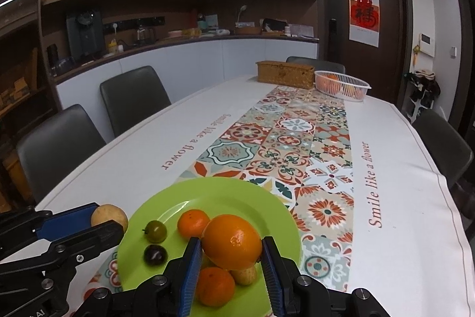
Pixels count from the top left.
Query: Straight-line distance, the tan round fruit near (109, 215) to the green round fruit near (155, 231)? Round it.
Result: Close to 0.11 meters.
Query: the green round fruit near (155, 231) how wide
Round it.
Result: I'd put it at 0.03 meters.
